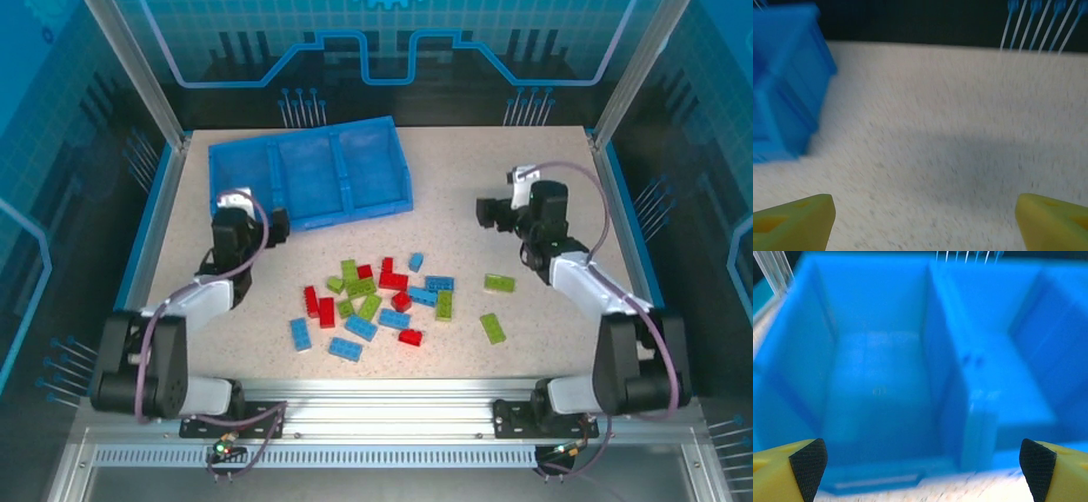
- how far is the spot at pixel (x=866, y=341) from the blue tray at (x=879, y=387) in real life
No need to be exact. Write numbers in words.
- nine centimetres
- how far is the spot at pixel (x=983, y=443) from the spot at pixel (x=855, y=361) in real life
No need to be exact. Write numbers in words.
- twenty centimetres
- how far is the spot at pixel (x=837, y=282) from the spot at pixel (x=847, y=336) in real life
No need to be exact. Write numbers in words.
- eight centimetres
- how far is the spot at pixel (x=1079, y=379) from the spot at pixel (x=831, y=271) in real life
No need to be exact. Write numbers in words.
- thirty-one centimetres
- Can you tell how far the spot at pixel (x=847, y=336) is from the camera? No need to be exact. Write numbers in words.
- thirty-one centimetres
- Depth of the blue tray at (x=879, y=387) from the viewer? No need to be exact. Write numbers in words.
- twenty-six centimetres
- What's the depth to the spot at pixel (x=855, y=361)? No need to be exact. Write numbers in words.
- twenty-eight centimetres
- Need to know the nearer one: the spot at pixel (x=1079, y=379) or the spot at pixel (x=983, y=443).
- the spot at pixel (x=983, y=443)
